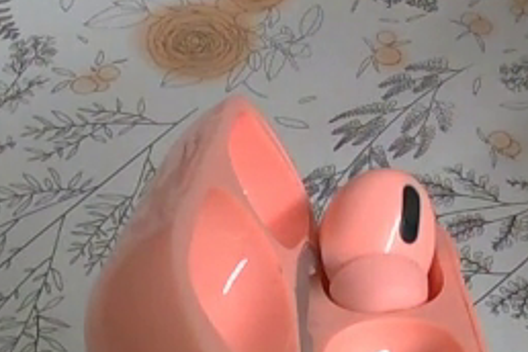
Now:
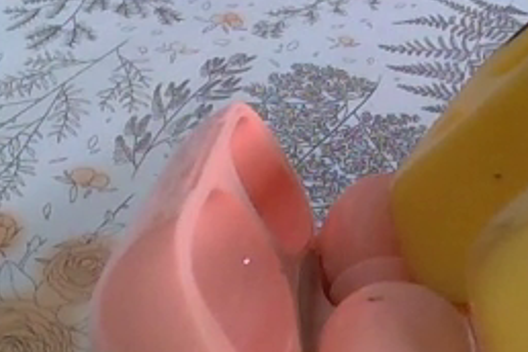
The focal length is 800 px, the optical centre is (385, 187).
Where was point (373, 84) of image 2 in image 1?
out of view
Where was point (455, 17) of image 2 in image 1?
out of view
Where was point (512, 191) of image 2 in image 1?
out of view
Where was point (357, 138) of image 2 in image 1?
out of view
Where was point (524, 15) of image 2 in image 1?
out of view
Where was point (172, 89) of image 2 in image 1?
out of view
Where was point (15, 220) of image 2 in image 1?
out of view
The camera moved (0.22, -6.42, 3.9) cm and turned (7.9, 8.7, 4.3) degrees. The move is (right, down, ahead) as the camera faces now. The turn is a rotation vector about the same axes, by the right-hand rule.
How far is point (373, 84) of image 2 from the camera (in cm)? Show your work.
Same point in image 1: out of view, so can't triangulate
Depth by eye ≈ 42.9 cm
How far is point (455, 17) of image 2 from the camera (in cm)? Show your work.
Same point in image 1: out of view, so can't triangulate
Depth by eye ≈ 50.0 cm
